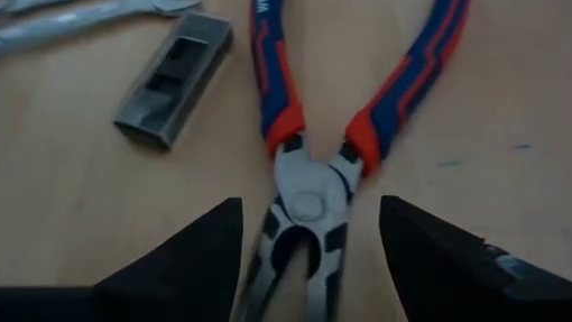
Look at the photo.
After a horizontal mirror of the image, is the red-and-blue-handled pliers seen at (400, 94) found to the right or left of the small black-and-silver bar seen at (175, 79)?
Left.
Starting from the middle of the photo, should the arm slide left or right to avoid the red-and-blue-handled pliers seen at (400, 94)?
Left.
